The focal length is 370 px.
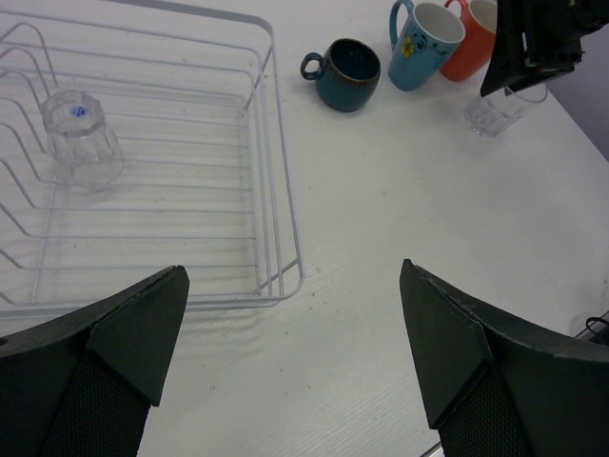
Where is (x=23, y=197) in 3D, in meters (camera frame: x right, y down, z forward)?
(-0.282, -0.033, 0.360)

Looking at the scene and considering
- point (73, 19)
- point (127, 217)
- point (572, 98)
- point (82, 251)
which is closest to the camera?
point (82, 251)

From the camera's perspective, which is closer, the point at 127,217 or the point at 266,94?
the point at 127,217

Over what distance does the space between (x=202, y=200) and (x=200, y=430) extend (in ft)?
0.75

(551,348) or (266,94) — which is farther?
(266,94)

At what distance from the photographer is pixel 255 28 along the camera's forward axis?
54.7 centimetres

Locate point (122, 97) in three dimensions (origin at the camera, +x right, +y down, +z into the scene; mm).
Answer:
(-224, -159, 437)

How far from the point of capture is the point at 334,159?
1.591 feet

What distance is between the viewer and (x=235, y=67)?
19.85 inches

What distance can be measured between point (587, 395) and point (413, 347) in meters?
0.08

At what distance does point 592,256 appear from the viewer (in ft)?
1.77

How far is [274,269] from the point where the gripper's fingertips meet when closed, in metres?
0.25

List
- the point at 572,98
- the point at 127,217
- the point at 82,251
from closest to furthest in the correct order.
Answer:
1. the point at 82,251
2. the point at 127,217
3. the point at 572,98

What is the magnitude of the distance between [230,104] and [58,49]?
0.687 feet

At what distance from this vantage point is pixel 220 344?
0.35m

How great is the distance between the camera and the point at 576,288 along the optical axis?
50.5cm

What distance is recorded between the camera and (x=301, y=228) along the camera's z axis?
0.43 m

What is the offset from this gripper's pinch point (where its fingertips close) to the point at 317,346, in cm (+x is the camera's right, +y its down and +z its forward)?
(1.5, 9.2, 23.0)

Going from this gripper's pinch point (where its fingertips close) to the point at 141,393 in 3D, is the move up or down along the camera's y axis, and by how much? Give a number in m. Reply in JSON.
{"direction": "down", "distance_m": 0.024}

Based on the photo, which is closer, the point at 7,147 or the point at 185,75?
the point at 7,147

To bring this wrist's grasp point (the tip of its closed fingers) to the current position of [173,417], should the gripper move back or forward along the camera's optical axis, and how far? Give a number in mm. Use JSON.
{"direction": "forward", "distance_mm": 171}

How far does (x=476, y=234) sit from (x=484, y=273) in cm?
5.5

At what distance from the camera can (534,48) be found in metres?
0.43

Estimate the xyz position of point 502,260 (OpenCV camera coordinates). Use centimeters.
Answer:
(25.7, 3.8, 49.2)

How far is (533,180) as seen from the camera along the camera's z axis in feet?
1.89

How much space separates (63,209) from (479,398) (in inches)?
15.98

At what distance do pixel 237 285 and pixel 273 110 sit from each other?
0.795 feet
